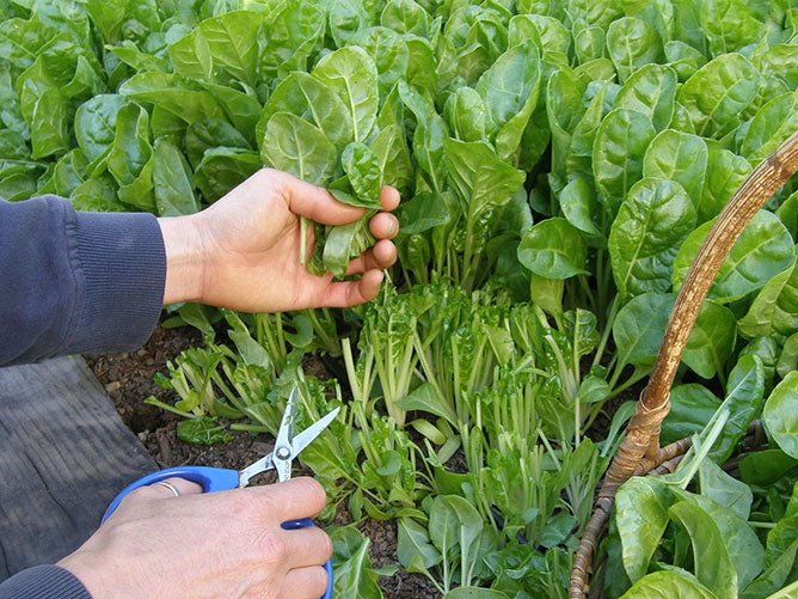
- is the scissors thinner than 0.06 meters across
(yes/no)
- No.
- Depth to the blue scissor handle at x=215, y=486, please. I need it in m. Round it.
- 0.56 meters.
